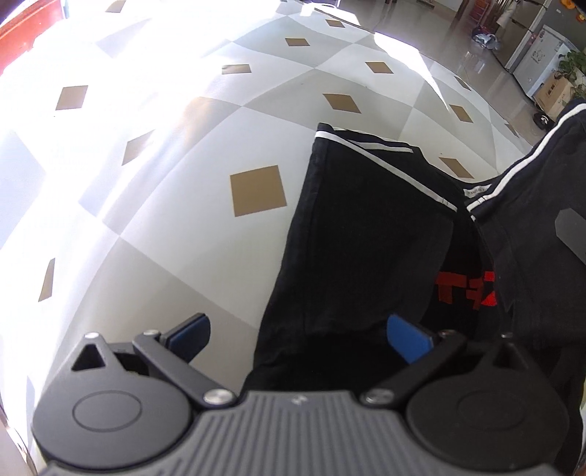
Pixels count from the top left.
the depth at pixel (x=248, y=314)? Use a full sentence.
=> The camera sees pixel (x=248, y=314) at a depth of 17.7 centimeters.
Please tell me the depth of pixel (x=103, y=209) as seen from the camera. Use a full sentence.
=> Pixel (x=103, y=209) has a depth from the camera of 21.5 centimeters.
What is the distance between pixel (x=275, y=314) and pixel (x=170, y=105), measured point to point? Use a full sentence.
=> Going straight from pixel (x=275, y=314) to pixel (x=170, y=105) covers 29.2 centimeters.
